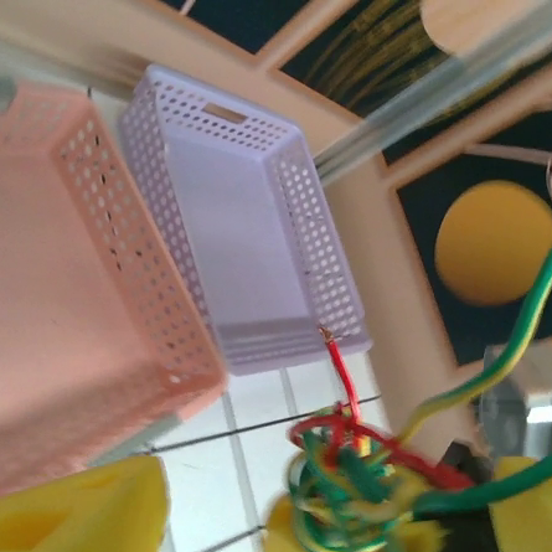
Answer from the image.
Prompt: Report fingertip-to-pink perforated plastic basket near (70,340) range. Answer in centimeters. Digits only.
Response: 39.4

